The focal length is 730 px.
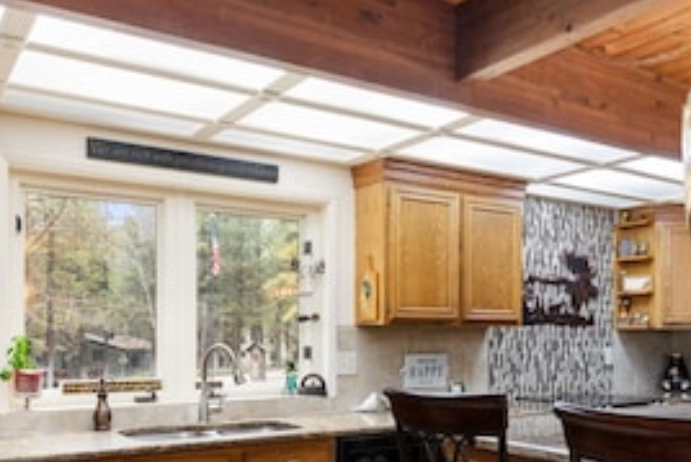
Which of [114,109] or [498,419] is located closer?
[498,419]

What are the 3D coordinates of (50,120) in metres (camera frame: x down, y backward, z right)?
(-0.45, -3.54, -1.27)

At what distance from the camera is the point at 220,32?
2.26 meters

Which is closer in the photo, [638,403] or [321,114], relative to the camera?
[321,114]

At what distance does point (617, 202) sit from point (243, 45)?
11.6ft

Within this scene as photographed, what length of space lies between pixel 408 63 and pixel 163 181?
1.68m

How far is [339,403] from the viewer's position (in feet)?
13.3

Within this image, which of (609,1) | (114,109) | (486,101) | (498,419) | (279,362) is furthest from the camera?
(279,362)

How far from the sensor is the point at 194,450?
3005 mm

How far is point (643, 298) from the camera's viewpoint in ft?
17.0

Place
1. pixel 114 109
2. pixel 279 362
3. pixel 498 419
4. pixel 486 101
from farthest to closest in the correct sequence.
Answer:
pixel 279 362
pixel 114 109
pixel 486 101
pixel 498 419

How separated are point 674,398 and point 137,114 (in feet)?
13.0

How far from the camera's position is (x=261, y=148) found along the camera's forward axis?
153 inches

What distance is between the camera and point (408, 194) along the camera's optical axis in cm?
407

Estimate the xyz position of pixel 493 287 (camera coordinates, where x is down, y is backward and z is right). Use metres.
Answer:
(0.35, -4.27, 0.89)

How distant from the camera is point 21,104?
3.32 metres

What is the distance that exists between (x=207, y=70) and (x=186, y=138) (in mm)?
1025

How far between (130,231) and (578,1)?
8.01 ft

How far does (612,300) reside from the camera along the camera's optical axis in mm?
5299

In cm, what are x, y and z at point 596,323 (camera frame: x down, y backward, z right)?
(69, -521, 188)

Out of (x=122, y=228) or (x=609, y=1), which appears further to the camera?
(x=122, y=228)

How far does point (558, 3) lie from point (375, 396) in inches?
98.7

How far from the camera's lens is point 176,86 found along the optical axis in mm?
2966
